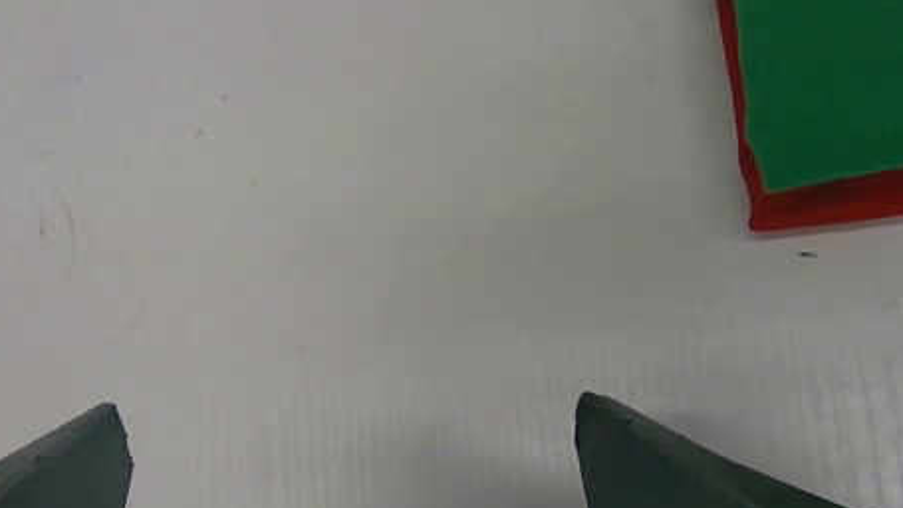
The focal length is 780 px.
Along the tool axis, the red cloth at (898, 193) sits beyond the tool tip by 0.063 meters.
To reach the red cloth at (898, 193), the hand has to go right.
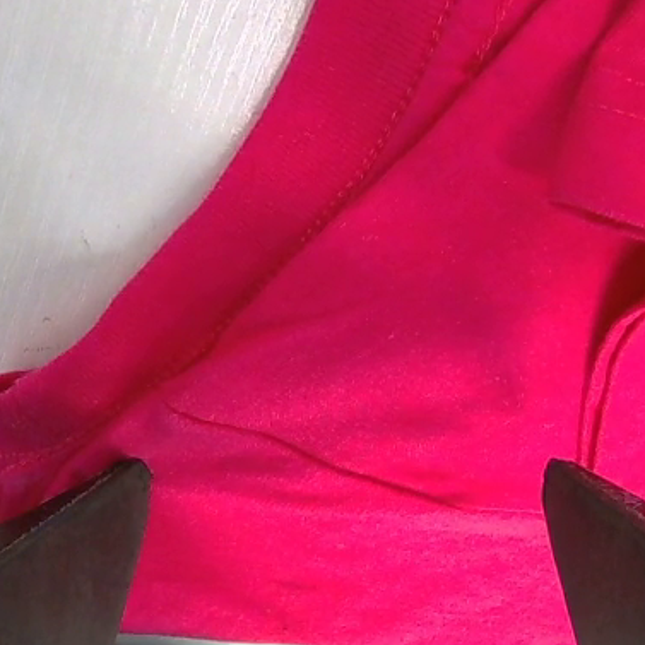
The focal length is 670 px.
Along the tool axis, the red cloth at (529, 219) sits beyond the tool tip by 0.037 meters.
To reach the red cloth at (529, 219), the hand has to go right.
